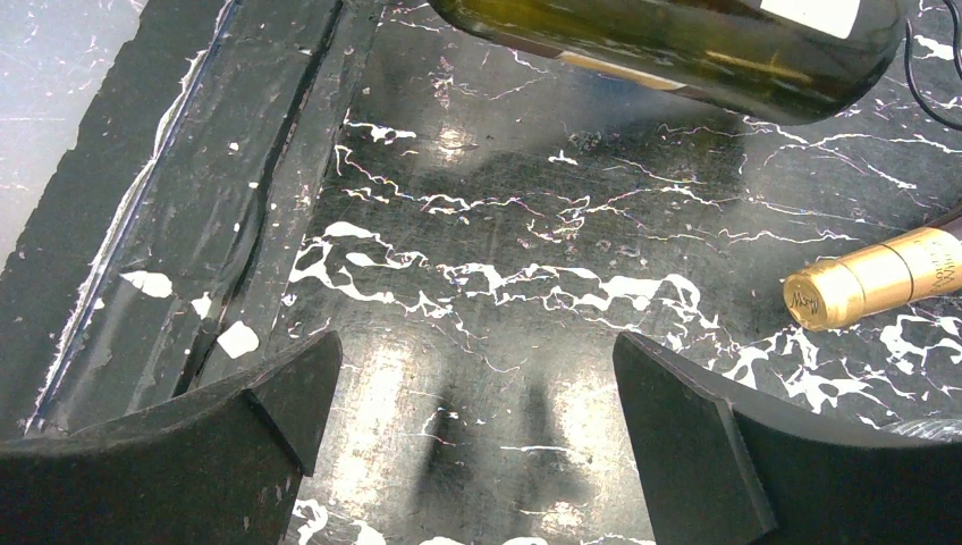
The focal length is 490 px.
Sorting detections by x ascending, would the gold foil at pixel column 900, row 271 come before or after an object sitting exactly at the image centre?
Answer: after
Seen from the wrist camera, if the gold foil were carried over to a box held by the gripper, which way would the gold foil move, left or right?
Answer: left
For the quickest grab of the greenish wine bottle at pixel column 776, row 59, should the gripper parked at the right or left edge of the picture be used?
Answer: right
